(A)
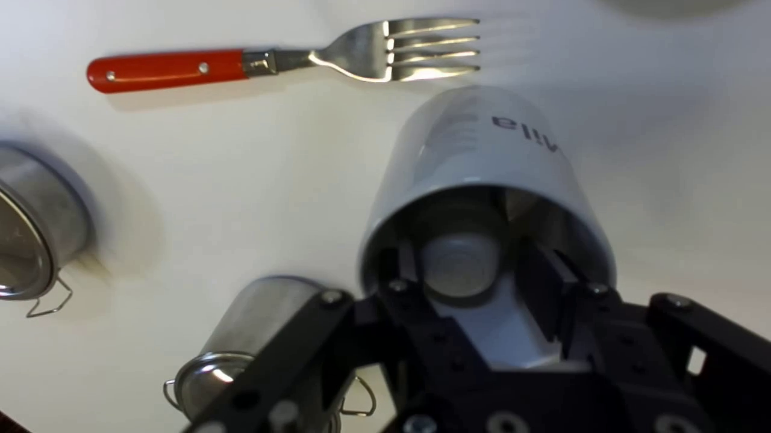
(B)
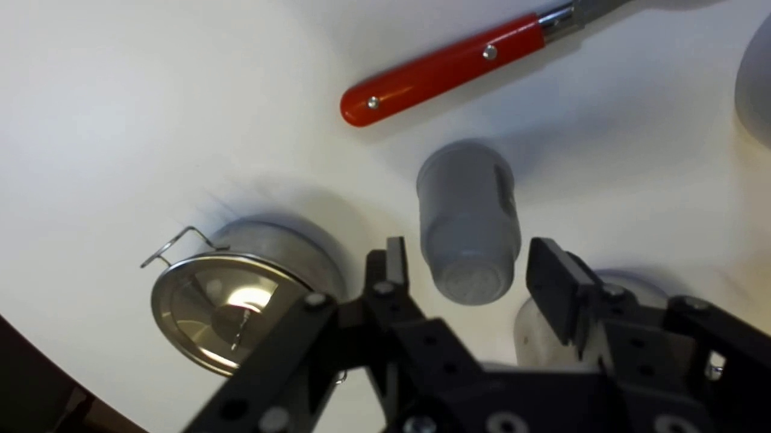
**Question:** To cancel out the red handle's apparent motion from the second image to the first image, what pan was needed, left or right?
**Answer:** left

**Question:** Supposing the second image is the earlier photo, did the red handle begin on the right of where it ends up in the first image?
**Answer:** yes

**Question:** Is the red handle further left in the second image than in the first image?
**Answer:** no

